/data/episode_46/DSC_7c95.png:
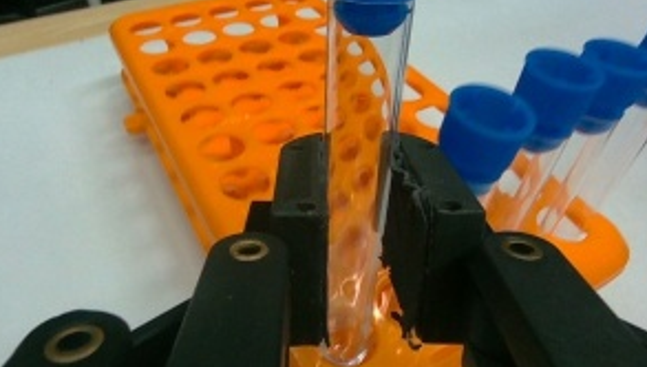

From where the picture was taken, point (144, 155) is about 25.3 centimeters away.
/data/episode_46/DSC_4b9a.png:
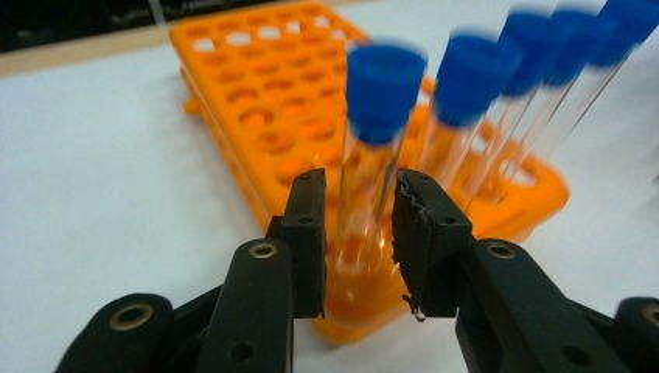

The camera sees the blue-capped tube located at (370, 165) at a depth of 7.5 centimeters.
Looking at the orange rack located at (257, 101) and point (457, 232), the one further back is the orange rack located at (257, 101).
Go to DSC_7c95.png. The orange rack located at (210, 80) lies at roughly 22.2 centimeters from the camera.
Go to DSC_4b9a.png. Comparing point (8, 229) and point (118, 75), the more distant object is point (118, 75).
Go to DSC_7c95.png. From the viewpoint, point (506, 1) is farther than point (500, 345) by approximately 34.4 centimeters.
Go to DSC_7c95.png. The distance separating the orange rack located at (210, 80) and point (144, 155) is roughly 6.3 centimeters.
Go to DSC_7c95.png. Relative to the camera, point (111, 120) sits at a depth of 27.3 centimeters.
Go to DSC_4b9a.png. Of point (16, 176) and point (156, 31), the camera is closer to point (16, 176).
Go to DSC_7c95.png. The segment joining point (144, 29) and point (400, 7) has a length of 23.4 centimeters.
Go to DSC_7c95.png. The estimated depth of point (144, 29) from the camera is 26.1 centimeters.
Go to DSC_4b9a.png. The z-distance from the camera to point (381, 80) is 6.0 centimeters.
